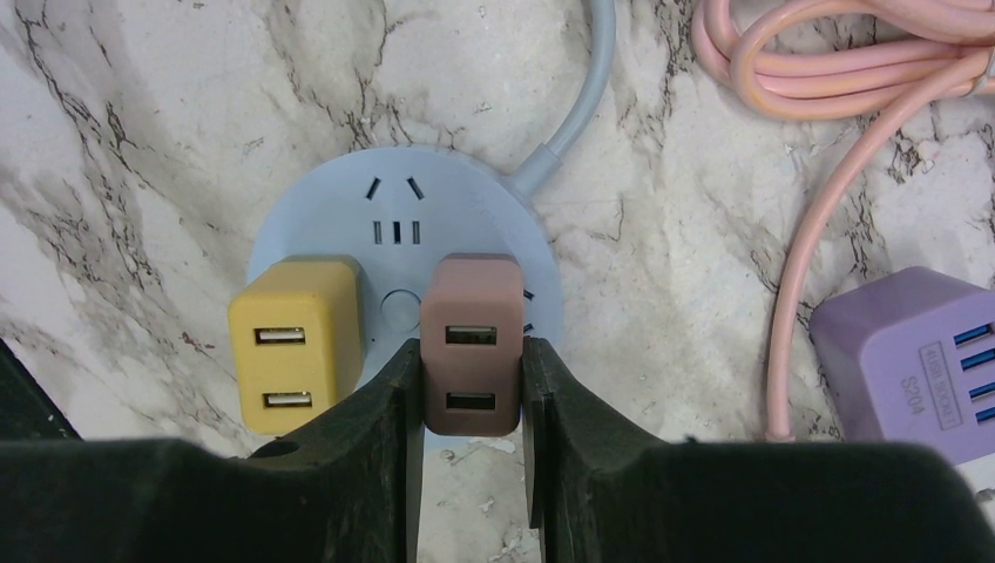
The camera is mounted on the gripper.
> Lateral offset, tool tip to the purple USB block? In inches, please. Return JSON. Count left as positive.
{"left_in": -5.5}
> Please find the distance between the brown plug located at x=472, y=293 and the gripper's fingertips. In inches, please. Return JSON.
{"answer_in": 1.1}
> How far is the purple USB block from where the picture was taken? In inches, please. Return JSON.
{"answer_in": 6.6}
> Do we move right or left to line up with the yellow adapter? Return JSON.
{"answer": "left"}
